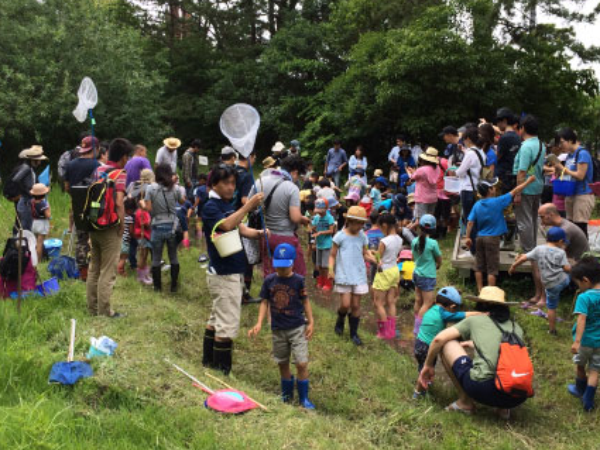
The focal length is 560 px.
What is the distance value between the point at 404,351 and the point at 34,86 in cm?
1208

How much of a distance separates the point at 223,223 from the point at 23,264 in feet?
8.61

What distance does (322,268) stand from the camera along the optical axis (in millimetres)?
9159

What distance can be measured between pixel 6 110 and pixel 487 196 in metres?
12.2

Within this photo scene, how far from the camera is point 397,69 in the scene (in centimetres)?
1458

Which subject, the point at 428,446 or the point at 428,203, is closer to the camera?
the point at 428,446

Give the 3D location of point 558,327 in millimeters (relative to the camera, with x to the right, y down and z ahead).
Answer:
(3194, 1270, 6991)

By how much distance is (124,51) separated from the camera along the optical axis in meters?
17.9

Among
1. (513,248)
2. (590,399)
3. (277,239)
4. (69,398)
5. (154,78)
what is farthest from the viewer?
(154,78)

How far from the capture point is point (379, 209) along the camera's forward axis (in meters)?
10.2

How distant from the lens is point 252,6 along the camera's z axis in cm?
2475

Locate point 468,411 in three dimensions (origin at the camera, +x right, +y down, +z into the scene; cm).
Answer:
(152, 168, 513)

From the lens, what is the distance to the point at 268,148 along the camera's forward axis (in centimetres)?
2548

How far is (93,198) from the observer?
580 centimetres

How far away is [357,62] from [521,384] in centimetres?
1386

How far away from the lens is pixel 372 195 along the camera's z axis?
11.1 m

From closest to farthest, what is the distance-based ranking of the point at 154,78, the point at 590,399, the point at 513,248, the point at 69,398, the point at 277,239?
the point at 69,398 → the point at 590,399 → the point at 277,239 → the point at 513,248 → the point at 154,78

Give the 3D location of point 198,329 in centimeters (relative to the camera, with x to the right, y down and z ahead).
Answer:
(-117, 120, 648)

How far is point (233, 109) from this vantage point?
5877 mm

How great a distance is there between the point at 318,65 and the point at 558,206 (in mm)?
15144

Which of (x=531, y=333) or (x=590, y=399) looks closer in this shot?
(x=590, y=399)

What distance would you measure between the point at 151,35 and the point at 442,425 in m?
25.2

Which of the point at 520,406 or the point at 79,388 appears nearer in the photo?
the point at 79,388
